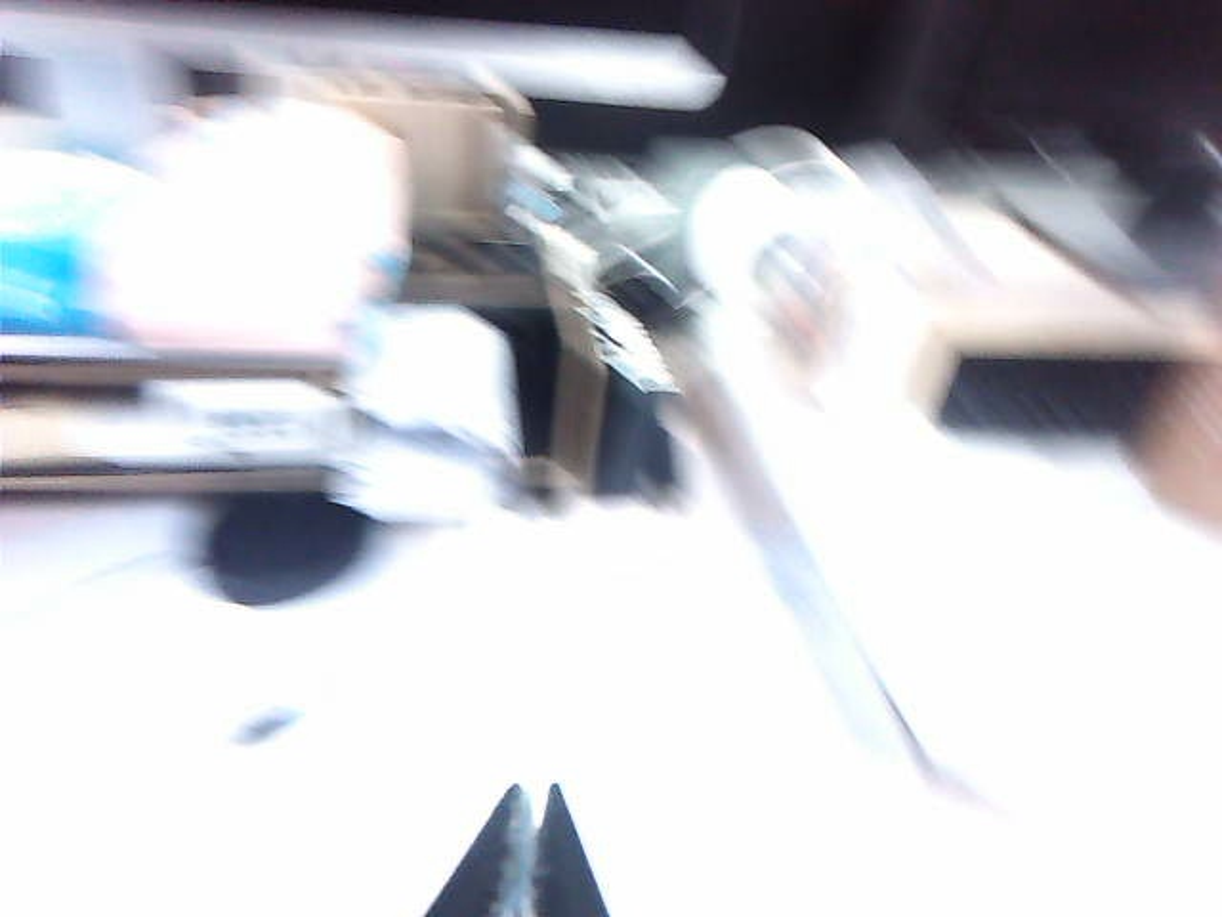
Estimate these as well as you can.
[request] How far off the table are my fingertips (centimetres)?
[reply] 24.4
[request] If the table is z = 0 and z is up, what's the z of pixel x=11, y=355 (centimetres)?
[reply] 11.3
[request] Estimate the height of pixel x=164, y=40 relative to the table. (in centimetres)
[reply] 23.9
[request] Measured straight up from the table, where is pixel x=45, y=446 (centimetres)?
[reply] 5.5
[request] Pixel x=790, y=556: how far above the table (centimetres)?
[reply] 0.0
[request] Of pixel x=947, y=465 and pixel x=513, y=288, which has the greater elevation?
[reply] pixel x=513, y=288
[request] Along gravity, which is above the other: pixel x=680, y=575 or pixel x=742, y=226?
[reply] pixel x=742, y=226
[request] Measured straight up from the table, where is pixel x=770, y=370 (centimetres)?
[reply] 7.0
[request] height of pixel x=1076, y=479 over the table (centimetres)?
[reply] 5.4
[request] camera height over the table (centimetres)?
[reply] 32.8
